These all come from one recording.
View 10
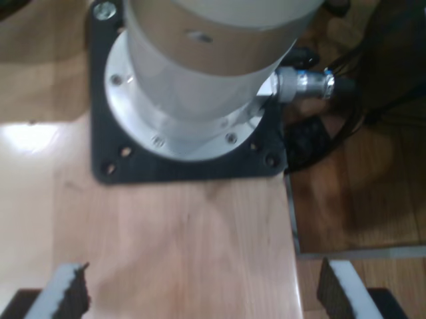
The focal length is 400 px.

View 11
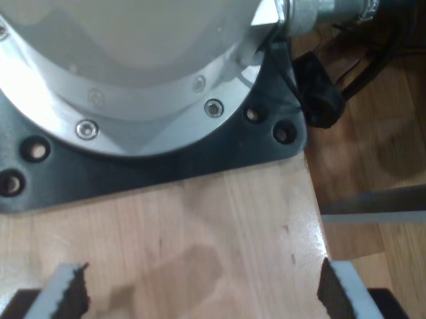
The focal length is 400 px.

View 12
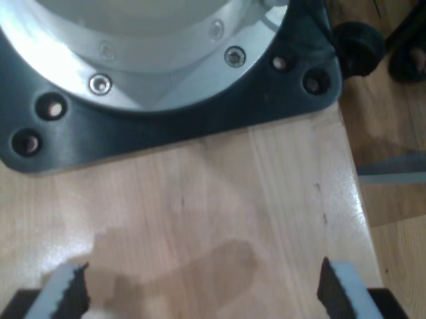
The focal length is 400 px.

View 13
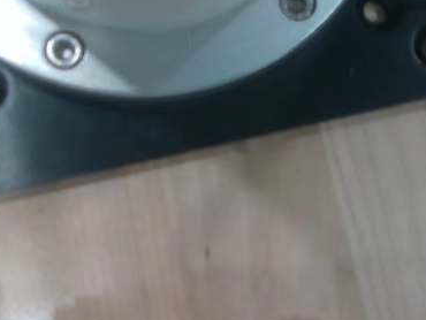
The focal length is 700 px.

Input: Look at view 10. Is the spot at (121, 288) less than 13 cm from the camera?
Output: No.
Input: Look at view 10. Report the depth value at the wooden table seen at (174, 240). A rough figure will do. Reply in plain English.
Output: 29 cm from the camera.
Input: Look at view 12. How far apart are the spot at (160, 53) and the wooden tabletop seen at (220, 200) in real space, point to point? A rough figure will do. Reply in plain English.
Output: roughly 8 cm
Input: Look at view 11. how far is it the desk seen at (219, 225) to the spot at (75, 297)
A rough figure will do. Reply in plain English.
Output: It's about 8 cm.
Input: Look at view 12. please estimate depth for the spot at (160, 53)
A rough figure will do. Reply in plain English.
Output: Somewhere near 11 cm.
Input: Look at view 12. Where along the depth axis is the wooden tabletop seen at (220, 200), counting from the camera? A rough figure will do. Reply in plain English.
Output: Looks like 18 cm.
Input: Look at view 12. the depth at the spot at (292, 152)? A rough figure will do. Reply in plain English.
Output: The camera is 18 cm from the spot at (292, 152).
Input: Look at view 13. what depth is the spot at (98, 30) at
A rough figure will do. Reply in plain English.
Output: Close to 14 cm.
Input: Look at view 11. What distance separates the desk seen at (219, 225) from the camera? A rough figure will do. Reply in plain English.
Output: It's roughly 19 cm from the lens.
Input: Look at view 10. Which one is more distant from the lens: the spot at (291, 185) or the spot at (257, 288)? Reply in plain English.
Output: The more distant is the spot at (291, 185).
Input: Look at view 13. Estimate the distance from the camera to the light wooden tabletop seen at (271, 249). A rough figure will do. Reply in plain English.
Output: Estimated at 17 cm.
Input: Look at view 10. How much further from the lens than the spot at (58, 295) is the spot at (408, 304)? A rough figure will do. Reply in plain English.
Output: 101 cm more distance.
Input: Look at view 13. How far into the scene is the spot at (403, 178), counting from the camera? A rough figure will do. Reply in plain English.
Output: Close to 18 cm.
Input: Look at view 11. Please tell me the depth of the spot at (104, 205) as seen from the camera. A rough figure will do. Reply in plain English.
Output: Roughly 18 cm from the viewpoint.
